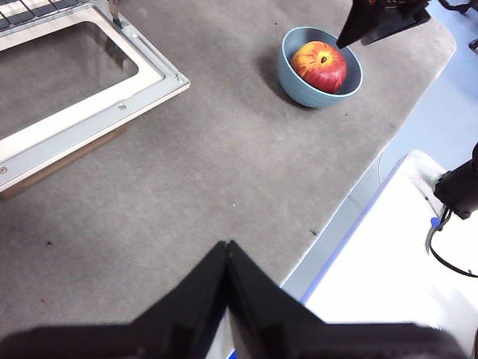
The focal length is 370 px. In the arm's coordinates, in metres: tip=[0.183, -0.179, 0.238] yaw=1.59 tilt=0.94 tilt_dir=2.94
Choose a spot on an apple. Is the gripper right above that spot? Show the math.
Apple: pixel (318, 65)
Going straight down, the gripper lands at: (149, 350)
Error right in the picture ≈ 0.171 m
Error up in the picture ≈ 0.328 m
Picture right, in the arm's axes = (cos(yaw), sin(yaw)) = (cos(1.59), sin(1.59)) = (-0.019, 1.000)
Picture up, in the arm's axes = (-sin(yaw), cos(yaw)) = (-1.000, -0.019)
Move = error right * picture right + error up * picture up = 0.171 * (-0.019, 1.000) + 0.328 * (-1.000, -0.019) = (-0.331, 0.165) m
Goal = tip + move = (0.183, -0.179) + (-0.331, 0.165) = (-0.148, -0.014) m
Length of the move = sqrt((-0.331)^2 + 0.165^2) = 0.370 m
Lined up (within 0.02 m)? 0.370 >= 0.02, so no
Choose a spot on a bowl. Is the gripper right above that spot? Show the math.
Bowl: pixel (294, 81)
Going straight down, the gripper lands at: (149, 350)
Error right in the picture ≈ 0.142 m
Error up in the picture ≈ 0.305 m
Picture right, in the arm's axes = (cos(yaw), sin(yaw)) = (cos(1.59), sin(1.59)) = (-0.019, 1.000)
Picture up, in the arm's axes = (-sin(yaw), cos(yaw)) = (-1.000, -0.019)
Move = error right * picture right + error up * picture up = 0.142 * (-0.019, 1.000) + 0.305 * (-1.000, -0.019) = (-0.308, 0.136) m
Goal = tip + move = (0.183, -0.179) + (-0.308, 0.136) = (-0.125, -0.043) m
Length of the move = sqrt((-0.308)^2 + 0.136^2) = 0.337 m
Lined up (within 0.02 m)? 0.337 >= 0.02, so no
